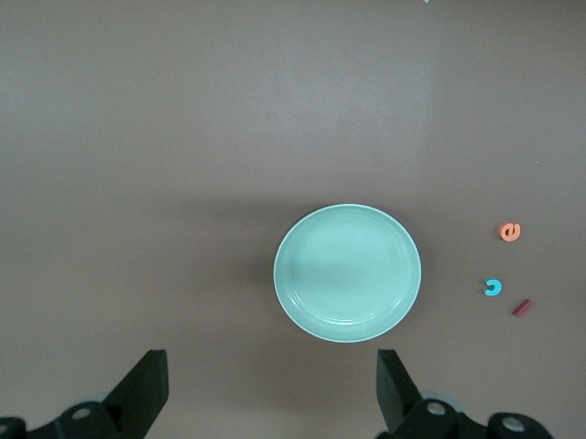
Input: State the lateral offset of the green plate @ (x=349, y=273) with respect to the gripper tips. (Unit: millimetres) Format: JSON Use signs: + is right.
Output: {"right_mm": 85}
